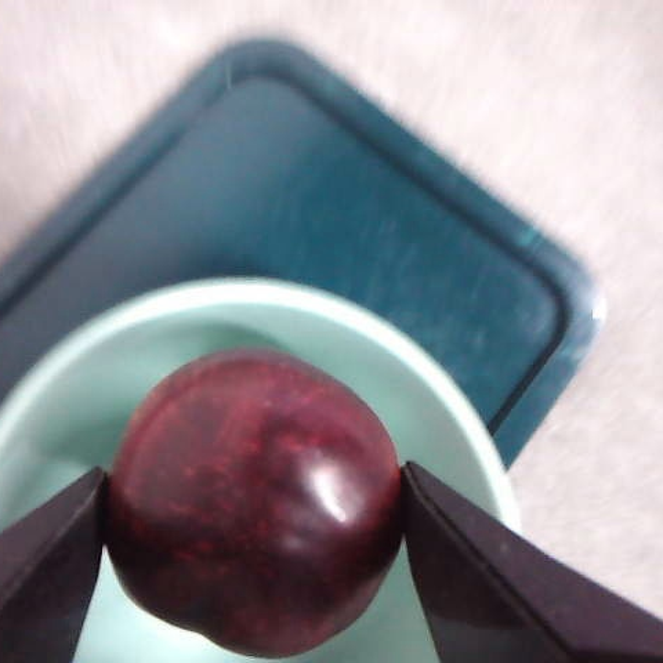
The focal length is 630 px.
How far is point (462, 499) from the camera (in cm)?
10.4
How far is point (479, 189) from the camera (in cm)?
21.8
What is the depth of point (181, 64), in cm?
23.1
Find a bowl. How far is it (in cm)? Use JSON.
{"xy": [60, 424], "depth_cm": 15.9}
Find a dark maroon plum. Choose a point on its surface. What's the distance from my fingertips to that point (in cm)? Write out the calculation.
Where the fingertips would meet: pixel (261, 482), depth ≈ 12.3 cm
Dark maroon plum: pixel (256, 532), depth ≈ 10.1 cm
Ahead = object depth - fingertip depth = 10.1 - 12.3 = -2.2 cm
Right of the fingertips ≈ -0.1 cm
Down from the fingertips ≈ 0.3 cm
Distance = √(ahead² + right² + down²) = √((-2.2)² + (-0.1)² + 0.3²) = 2.2 cm
